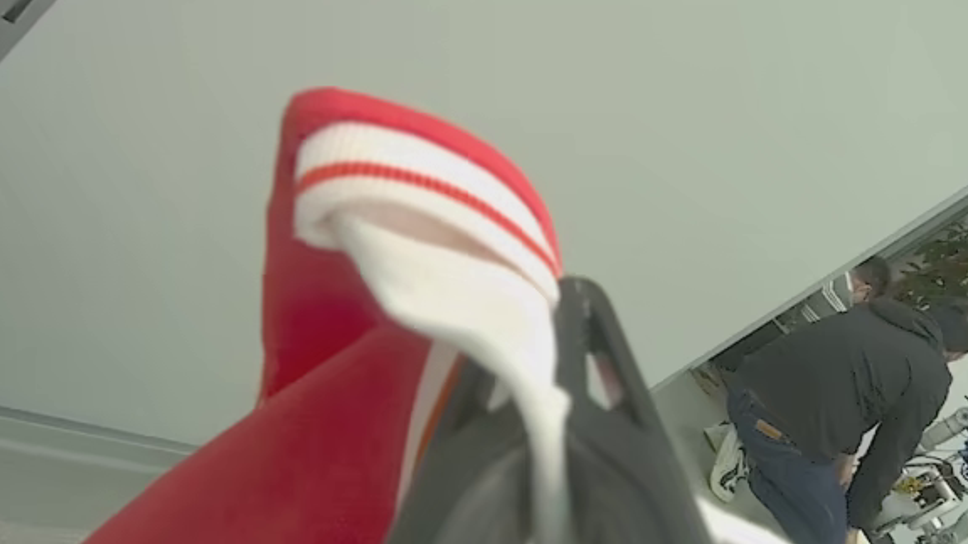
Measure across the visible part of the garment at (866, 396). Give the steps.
Actual size: about 53.4 cm
Edge pixels: (801, 449), (940, 337)
Size in the image = sqrt((940 - 801)^2 + (449 - 337)^2) = 179 px
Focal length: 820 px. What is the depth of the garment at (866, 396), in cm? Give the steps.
Depth = focal length * actual size / size in the image = 820 * 53.4 / 179 = 244.6 cm
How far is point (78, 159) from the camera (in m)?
0.613
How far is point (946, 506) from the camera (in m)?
3.238
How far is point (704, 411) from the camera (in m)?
3.052
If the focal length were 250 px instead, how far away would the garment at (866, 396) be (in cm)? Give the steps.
Depth = focal length * actual size / size in the image = 250 * 53.4 / 179 = 74.6 cm
